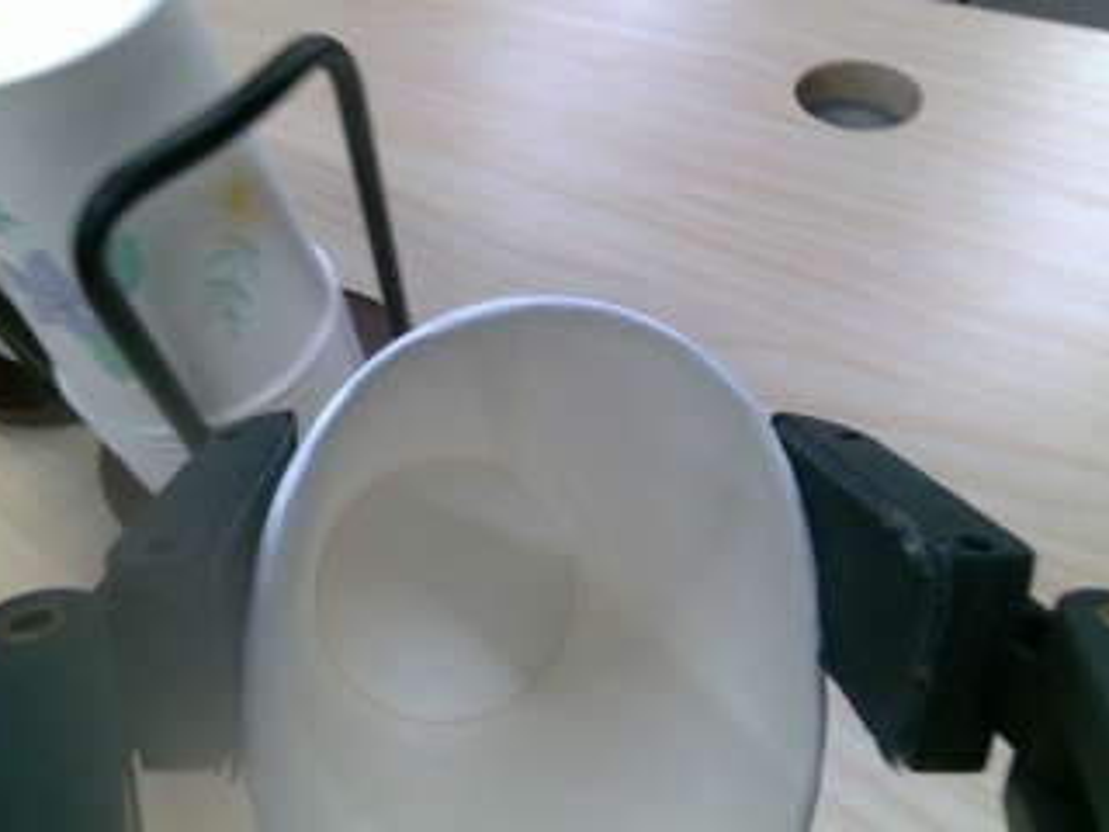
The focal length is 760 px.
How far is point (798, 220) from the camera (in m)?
0.273
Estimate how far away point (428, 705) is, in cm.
13.5
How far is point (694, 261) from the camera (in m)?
0.267
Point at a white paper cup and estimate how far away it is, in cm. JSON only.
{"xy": [531, 667], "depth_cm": 13.7}
